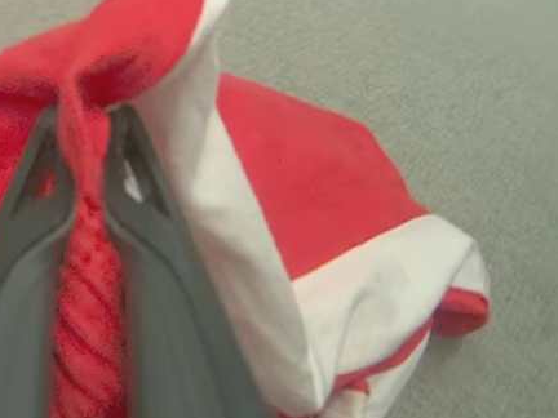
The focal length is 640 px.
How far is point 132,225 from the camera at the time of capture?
7.8cm

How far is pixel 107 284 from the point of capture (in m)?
0.078

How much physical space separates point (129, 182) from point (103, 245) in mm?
11

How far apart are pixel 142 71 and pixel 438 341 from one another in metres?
0.205

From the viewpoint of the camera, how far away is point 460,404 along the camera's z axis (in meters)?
0.261

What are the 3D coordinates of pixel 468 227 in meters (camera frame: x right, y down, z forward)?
(0.079, 0.006, 0.323)

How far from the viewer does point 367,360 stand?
20.4cm

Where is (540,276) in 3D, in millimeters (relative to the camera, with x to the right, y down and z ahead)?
(107, 26, 325)

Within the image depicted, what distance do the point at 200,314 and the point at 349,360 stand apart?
133 mm

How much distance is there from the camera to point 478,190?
0.345m

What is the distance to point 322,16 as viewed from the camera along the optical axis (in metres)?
0.419

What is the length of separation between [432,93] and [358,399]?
0.227 metres

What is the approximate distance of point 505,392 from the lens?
27.5 cm

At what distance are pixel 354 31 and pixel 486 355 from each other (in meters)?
0.213

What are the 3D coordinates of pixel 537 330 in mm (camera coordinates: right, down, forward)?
(97, 45, 304)

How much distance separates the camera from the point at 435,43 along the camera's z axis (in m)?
0.442

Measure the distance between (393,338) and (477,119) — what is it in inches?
8.37

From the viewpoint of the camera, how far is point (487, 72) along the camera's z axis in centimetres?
43.6
